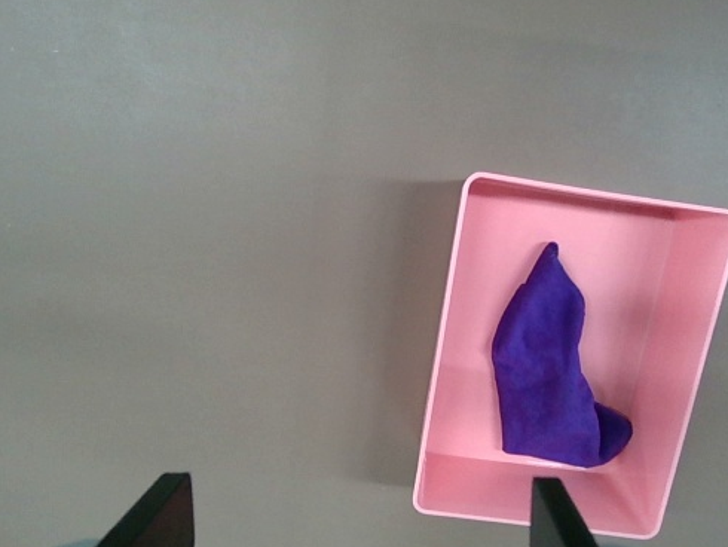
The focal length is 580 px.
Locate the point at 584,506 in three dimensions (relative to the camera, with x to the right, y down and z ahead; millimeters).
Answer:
(225, 237, 566)

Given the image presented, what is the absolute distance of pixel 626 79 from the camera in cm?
54.1

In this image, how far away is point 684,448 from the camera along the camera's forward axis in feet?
2.01

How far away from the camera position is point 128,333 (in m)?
0.63

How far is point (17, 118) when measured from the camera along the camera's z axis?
0.59 m

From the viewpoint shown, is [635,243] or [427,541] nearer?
[635,243]

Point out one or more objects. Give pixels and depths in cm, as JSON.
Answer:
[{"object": "cloth", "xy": [550, 369], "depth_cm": 57.1}]

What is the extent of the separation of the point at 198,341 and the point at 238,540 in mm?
243

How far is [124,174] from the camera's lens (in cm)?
59.2

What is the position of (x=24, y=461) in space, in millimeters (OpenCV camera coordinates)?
(-379, 211, 666)

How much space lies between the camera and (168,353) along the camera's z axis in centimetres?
62.8

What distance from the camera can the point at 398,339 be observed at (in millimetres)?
610

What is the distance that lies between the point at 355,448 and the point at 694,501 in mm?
393

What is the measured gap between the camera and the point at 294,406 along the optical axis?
632mm

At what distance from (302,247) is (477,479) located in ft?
0.99

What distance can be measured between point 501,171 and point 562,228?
86 mm

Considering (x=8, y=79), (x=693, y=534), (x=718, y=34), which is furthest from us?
(x=693, y=534)

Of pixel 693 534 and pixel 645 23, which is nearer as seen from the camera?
pixel 645 23
